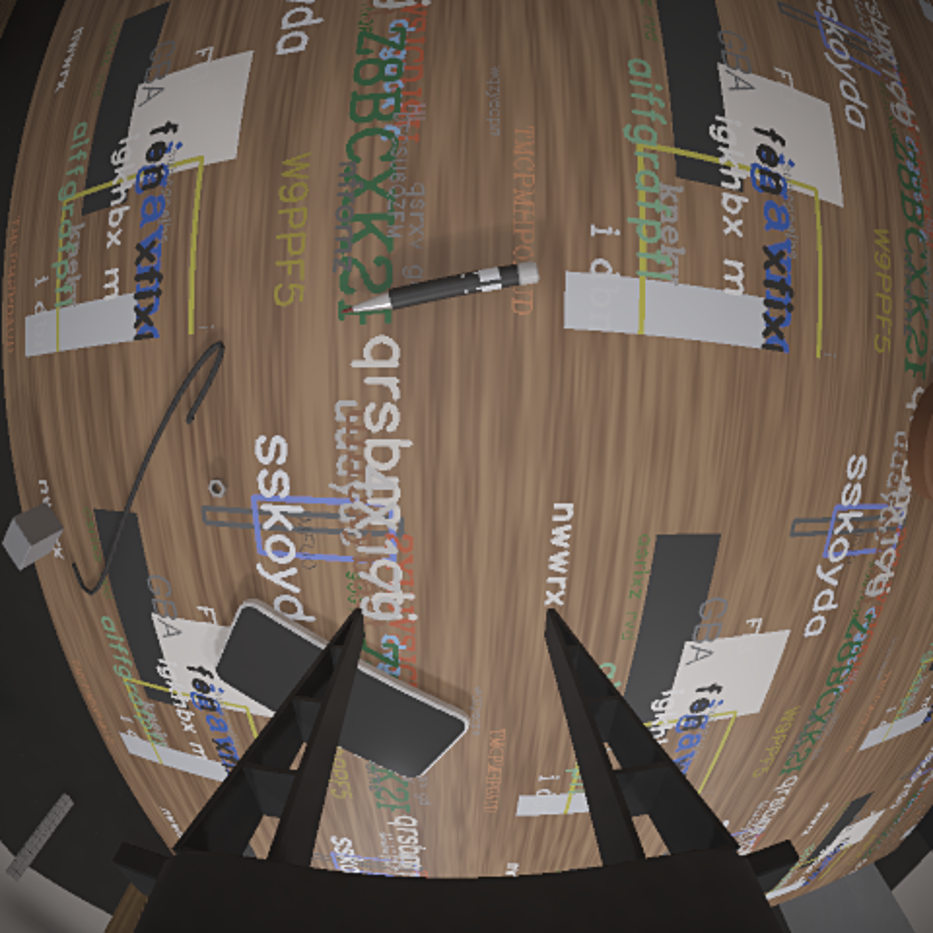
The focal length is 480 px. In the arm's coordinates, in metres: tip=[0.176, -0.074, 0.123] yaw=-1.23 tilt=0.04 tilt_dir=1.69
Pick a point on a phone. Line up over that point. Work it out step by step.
Phone: pixel (378, 702)
Where the gripper would land: (461, 528)
Gap right in the picture ≈ -0.051 m
Gap up in the picture ≈ -0.114 m
Picture right, in the arm's axes = (cos(yaw), sin(yaw)) = (cos(-1.23), sin(-1.23)) = (0.334, -0.942)
Picture up, in the arm's axes = (-sin(yaw), cos(yaw)) = (0.942, 0.334)
Move = gap right × picture right + gap up × picture up = -0.051 × (0.334, -0.942) + (-0.114) × (0.942, 0.334) = (-0.124, 0.010) m
Target = tip + move = (0.176, -0.074) + (-0.124, 0.010) = (0.052, -0.064) m
Length of the move = √((-0.124)² + 0.010²) = 0.124 m
Lined up before the move (within 0.02 m)? 0.124 ≥ 0.02, so no
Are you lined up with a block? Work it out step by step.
Block: pixel (32, 535)
Where the gripper would land: (461, 528)
Gap right in the picture ≈ -0.284 m
Gap up in the picture ≈ -0.010 m
Picture right, in the arm's axes = (cos(yaw), sin(yaw)) = (cos(-1.23), sin(-1.23)) = (0.334, -0.942)
Picture up, in the arm's axes = (-sin(yaw), cos(yaw)) = (0.942, 0.334)
Move = gap right × picture right + gap up × picture up = -0.284 × (0.334, -0.942) + (-0.010) × (0.942, 0.334) = (-0.104, 0.264) m
Target = tip + move = (0.176, -0.074) + (-0.104, 0.264) = (0.072, 0.190) m
Length of the move = √((-0.104)² + 0.264²) = 0.284 m
Lined up (within 0.02 m)? 0.284 ≥ 0.02, so no
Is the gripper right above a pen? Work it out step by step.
Pen: pixel (451, 286)
Where the gripper would land: (461, 528)
Gap right in the picture ≈ -0.005 m
Gap up in the picture ≈ 0.118 m
Picture right, in the arm's axes = (cos(yaw), sin(yaw)) = (cos(-1.23), sin(-1.23)) = (0.334, -0.942)
Picture up, in the arm's axes = (-sin(yaw), cos(yaw)) = (0.942, 0.334)
Move = gap right × picture right + gap up × picture up = -0.005 × (0.334, -0.942) + 0.118 × (0.942, 0.334) = (0.109, 0.044) m
Target = tip + move = (0.176, -0.074) + (0.109, 0.044) = (0.285, -0.030) m
Length of the move = √(0.109² + 0.044²) = 0.118 m
Lined up (within 0.02 m)? 0.118 ≥ 0.02, so no
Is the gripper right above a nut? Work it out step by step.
Nut: pixel (214, 490)
Where the gripper would land: (461, 528)
Gap right in the picture ≈ -0.136 m
Gap up in the picture ≈ 0.018 m
Picture right, in the arm's axes = (cos(yaw), sin(yaw)) = (cos(-1.23), sin(-1.23)) = (0.334, -0.942)
Picture up, in the arm's axes = (-sin(yaw), cos(yaw)) = (0.942, 0.334)
Move = gap right × picture right + gap up × picture up = -0.136 × (0.334, -0.942) + 0.018 × (0.942, 0.334) = (-0.028, 0.134) m
Target = tip + move = (0.176, -0.074) + (-0.028, 0.134) = (0.148, 0.060) m
Length of the move = √((-0.028)² + 0.134²) = 0.137 m
Lined up (within 0.02 m)? 0.137 ≥ 0.02, so no
